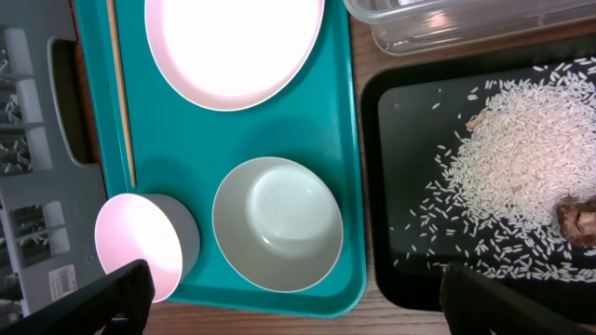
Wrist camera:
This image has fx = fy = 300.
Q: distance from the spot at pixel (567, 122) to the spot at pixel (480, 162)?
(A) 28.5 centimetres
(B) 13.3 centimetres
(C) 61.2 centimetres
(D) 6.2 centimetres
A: D
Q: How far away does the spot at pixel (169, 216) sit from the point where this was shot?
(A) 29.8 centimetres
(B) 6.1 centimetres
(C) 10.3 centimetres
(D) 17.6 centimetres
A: A
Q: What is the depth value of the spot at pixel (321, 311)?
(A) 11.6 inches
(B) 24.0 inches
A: A
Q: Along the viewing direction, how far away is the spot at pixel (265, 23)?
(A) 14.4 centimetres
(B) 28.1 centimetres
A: B
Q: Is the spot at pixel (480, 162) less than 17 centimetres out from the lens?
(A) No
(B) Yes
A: A
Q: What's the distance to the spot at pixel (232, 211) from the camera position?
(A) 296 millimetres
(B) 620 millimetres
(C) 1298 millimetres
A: A
